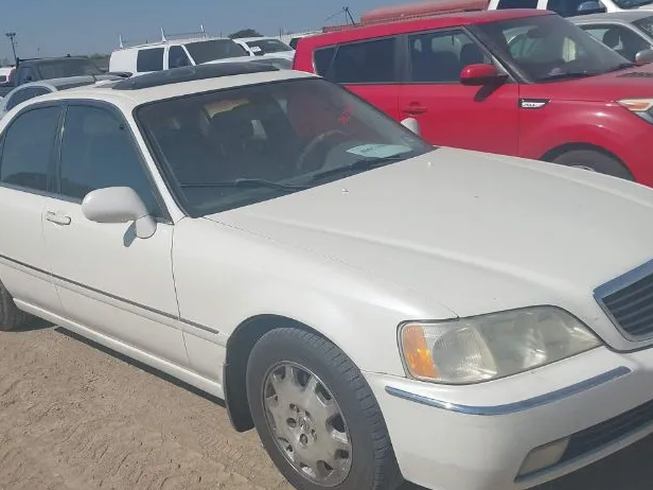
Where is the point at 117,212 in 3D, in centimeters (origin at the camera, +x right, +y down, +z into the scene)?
(-88, -14, 329)

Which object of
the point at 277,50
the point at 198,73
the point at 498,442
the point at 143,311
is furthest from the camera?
the point at 277,50

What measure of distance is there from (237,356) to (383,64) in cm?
436

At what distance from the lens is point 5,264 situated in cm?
458

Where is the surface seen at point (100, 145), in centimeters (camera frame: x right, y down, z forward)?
(-111, -49, 386)

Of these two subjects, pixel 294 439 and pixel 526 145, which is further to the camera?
pixel 526 145

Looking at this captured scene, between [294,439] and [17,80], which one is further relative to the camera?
[17,80]

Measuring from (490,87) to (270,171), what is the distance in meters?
3.00

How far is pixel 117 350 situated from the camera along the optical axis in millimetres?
3959

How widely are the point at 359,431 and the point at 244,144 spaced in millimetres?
1606

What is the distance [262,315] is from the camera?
292cm

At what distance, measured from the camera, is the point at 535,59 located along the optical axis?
616cm

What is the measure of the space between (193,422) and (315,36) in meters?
4.65

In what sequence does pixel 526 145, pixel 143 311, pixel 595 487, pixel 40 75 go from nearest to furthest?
pixel 595 487 → pixel 143 311 → pixel 526 145 → pixel 40 75

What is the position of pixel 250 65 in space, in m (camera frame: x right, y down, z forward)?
(-0.44, -1.03, 4.56)

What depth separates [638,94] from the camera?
538 centimetres

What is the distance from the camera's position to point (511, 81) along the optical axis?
236 inches

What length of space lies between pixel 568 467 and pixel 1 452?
2.59 meters

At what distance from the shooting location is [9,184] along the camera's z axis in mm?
4499

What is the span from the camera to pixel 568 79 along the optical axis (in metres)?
5.93

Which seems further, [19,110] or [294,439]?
[19,110]

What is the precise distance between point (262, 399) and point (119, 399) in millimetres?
1365

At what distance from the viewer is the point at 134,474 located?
335cm
